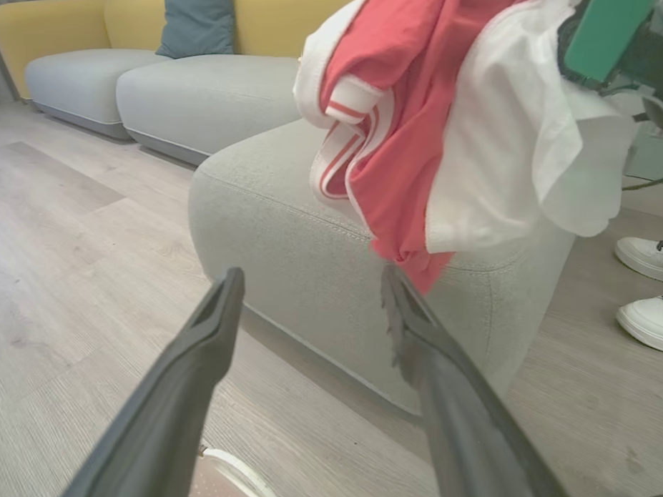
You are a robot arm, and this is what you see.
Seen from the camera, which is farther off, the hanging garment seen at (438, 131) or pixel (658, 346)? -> pixel (658, 346)
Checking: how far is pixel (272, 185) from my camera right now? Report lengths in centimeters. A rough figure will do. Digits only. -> 49
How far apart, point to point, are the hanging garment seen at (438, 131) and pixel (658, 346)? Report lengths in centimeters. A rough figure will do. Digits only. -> 76
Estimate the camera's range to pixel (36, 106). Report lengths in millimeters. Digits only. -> 2193
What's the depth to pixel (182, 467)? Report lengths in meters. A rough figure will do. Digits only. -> 0.07
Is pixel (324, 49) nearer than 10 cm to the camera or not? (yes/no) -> no
